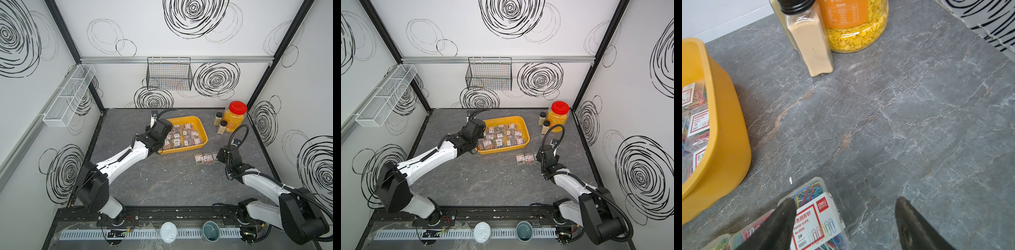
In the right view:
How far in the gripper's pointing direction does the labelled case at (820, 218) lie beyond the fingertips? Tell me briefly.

0.8 in forward.

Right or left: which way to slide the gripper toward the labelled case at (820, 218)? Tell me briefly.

Left!

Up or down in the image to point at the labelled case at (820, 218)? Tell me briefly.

Down, in the image.

